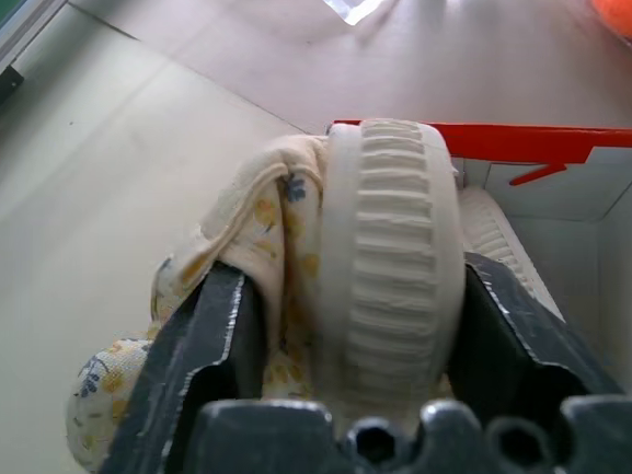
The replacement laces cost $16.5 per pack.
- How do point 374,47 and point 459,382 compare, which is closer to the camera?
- Point 459,382
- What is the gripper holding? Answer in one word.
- Shoe
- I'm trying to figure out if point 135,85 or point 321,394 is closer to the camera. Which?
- Point 321,394
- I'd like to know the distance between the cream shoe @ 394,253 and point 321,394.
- 3.3 cm
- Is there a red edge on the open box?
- Yes, the open box has a red edge.
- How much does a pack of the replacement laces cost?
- A pack of the replacement laces costs $16.5.
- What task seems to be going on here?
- The gripper seems to be moving a shoe into or out of a box.
